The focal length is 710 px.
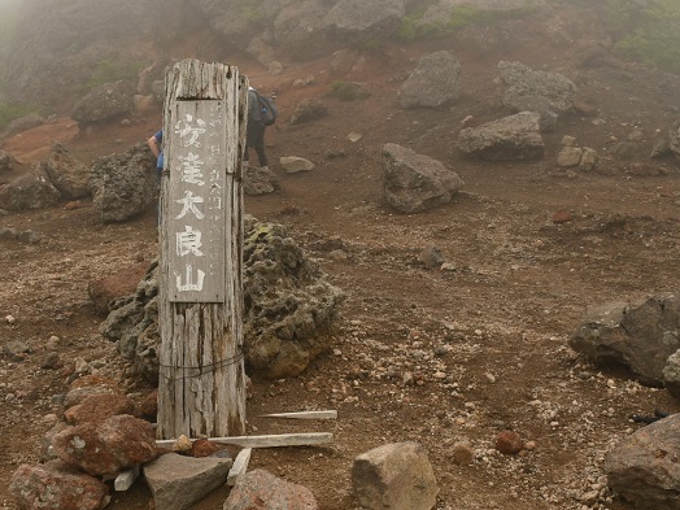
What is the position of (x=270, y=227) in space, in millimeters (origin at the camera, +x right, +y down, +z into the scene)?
(-682, -267, 6957)

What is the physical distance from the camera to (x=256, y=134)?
1406 cm

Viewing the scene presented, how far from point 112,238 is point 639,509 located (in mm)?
9544

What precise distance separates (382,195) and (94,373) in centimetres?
779

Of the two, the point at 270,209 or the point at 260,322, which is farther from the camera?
the point at 270,209

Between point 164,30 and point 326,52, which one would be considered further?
point 164,30

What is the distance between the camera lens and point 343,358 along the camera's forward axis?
6675 millimetres

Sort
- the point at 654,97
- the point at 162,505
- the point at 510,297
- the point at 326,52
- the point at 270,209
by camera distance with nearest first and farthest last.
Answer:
the point at 162,505 < the point at 510,297 < the point at 270,209 < the point at 654,97 < the point at 326,52

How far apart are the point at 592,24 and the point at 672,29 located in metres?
2.23

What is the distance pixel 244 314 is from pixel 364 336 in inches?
52.8

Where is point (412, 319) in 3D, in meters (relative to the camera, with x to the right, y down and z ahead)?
(0.77, 0.69, 7.71)

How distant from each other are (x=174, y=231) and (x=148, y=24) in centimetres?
2604

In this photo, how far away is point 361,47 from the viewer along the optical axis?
21953mm

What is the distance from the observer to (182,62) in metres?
5.45

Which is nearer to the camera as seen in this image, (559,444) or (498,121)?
(559,444)

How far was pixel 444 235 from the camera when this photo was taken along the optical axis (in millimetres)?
11333

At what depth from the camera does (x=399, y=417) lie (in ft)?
19.0

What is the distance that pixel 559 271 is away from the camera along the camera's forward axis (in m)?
9.79

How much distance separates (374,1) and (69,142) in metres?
10.5

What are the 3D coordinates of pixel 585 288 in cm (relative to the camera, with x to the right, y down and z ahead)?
(308, 42, 911)

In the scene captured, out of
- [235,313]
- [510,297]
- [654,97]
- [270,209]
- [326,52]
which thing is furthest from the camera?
[326,52]

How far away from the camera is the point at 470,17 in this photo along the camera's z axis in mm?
21918

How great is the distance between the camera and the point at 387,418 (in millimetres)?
5779
